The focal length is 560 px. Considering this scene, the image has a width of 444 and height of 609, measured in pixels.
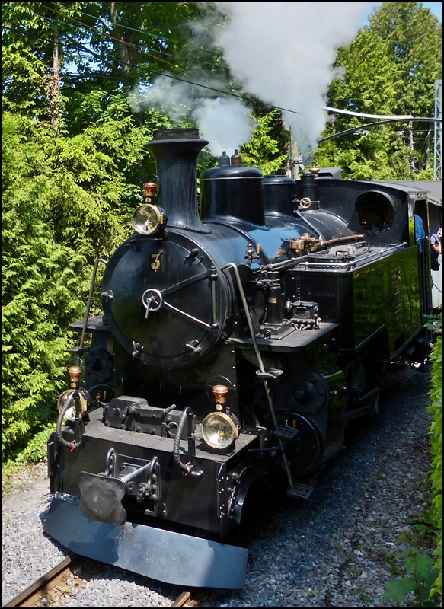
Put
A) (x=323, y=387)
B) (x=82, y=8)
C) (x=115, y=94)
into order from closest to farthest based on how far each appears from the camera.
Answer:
(x=323, y=387), (x=82, y=8), (x=115, y=94)

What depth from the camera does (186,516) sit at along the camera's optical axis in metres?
3.69

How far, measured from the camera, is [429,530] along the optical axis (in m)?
4.20

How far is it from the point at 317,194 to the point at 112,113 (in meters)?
4.35

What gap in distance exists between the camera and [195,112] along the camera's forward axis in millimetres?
8125

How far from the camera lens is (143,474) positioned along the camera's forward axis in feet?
12.1

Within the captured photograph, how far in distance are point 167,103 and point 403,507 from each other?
6392 millimetres

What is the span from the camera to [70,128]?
32.5 feet

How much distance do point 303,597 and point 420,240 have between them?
4887 millimetres

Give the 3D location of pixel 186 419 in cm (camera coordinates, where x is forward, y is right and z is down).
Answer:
(369, -24, 76)

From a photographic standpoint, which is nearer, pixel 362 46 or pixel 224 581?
pixel 224 581

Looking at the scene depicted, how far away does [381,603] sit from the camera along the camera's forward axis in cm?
343

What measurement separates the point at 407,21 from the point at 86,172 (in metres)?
4.58

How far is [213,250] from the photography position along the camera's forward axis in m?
4.10

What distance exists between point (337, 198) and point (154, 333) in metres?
3.51

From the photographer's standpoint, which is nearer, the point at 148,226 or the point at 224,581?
the point at 224,581

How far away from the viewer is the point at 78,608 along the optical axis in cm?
332

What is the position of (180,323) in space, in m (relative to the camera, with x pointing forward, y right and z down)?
(4.07, -0.30, 0.14)

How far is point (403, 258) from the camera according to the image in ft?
19.9

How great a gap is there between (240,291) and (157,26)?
3.65m

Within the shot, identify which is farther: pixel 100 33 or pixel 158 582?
pixel 100 33

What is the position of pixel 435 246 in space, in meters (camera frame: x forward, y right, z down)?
(10.45, 3.99, -1.09)

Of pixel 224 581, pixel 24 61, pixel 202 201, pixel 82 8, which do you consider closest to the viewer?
pixel 224 581
